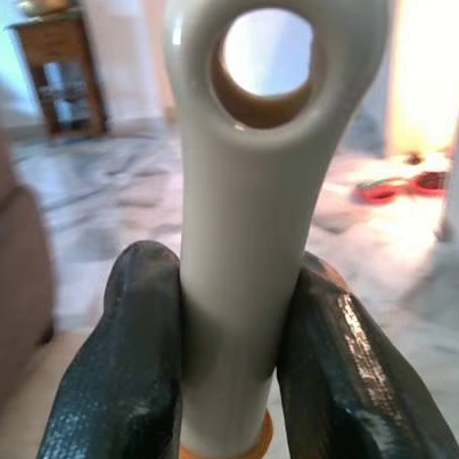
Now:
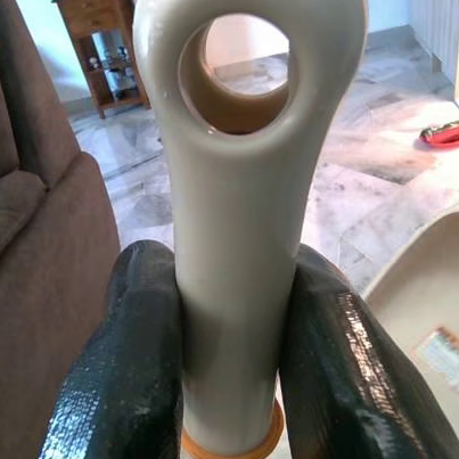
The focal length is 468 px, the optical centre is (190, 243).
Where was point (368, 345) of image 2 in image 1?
on the gripper
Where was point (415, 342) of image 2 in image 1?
hidden
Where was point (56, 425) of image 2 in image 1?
on the gripper
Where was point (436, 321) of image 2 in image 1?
hidden
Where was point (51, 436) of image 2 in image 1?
on the gripper
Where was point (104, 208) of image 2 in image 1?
[41, 243]
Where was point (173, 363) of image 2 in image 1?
on the gripper
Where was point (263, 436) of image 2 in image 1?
on the gripper
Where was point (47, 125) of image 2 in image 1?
out of view
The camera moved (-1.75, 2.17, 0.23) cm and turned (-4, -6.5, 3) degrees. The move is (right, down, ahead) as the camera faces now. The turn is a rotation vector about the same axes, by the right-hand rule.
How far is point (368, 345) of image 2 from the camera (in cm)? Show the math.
Match in image 1: it moves with the camera, so can't triangulate
Depth ≈ 6.4 cm
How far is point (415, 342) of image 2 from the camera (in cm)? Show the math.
Match in image 1: hidden, so can't triangulate
Depth ≈ 54.4 cm
